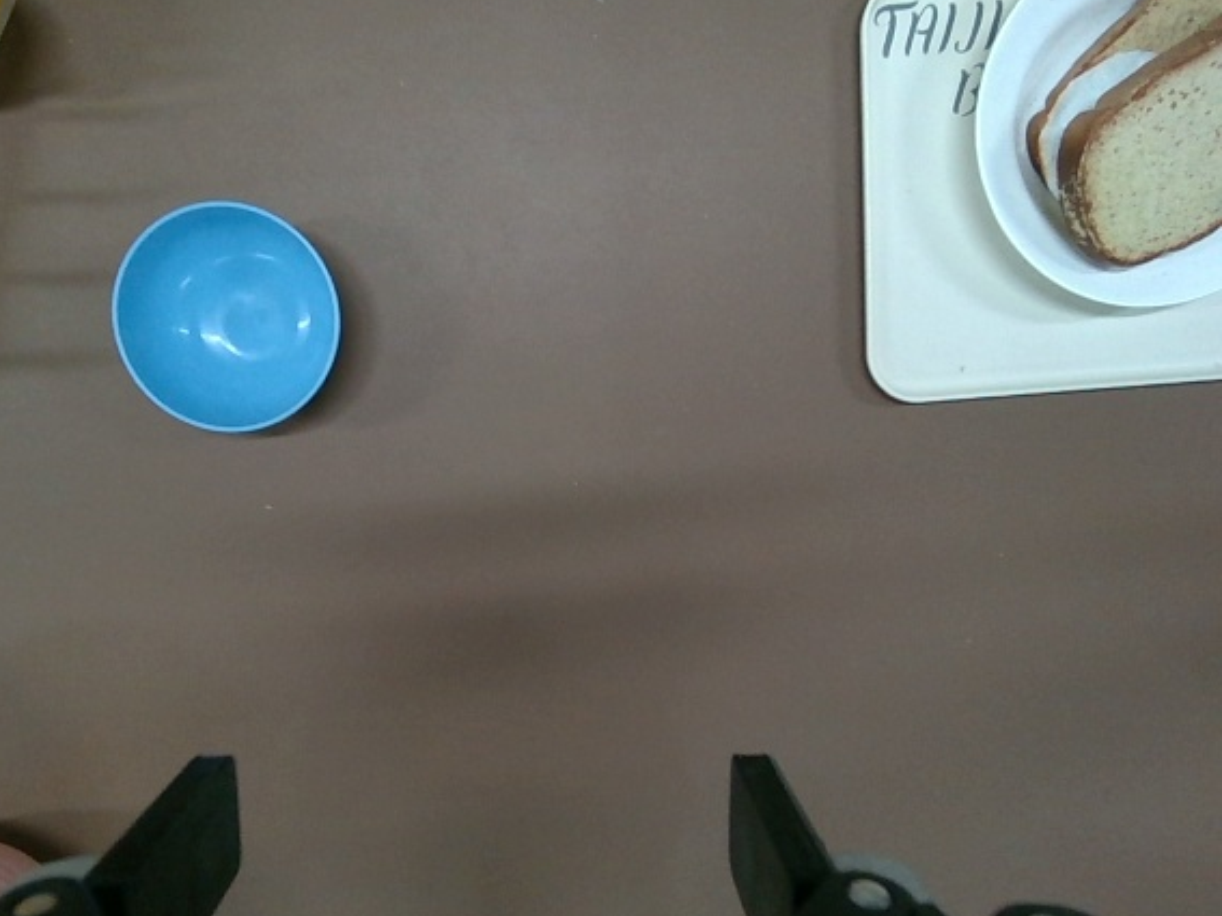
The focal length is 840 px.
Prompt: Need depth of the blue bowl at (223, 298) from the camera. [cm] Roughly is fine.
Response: ~52 centimetres

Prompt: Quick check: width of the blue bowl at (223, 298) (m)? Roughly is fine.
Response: ~0.13 metres

